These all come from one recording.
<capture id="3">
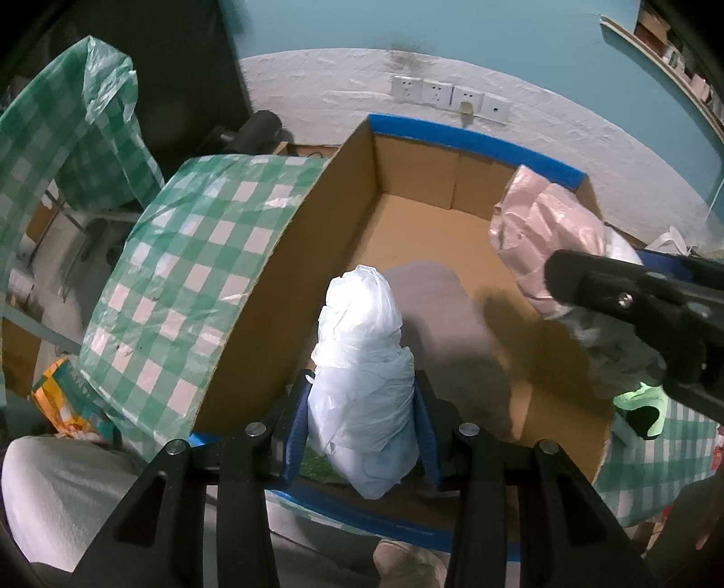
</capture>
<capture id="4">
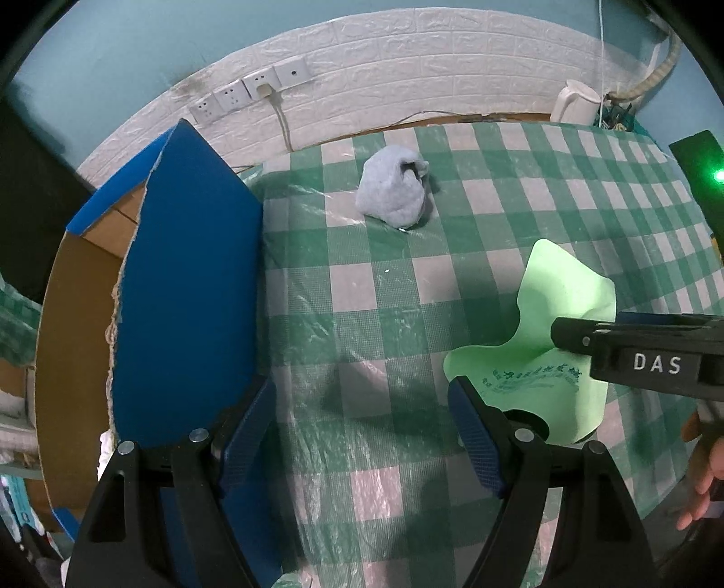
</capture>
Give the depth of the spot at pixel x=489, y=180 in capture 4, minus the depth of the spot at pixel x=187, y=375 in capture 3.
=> -3.8 cm
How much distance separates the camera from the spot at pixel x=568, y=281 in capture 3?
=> about 8.0 cm
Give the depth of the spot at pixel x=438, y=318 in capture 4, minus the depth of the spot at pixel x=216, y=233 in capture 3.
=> -14.1 cm
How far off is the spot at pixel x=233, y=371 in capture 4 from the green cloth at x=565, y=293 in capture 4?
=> about 24.4 cm
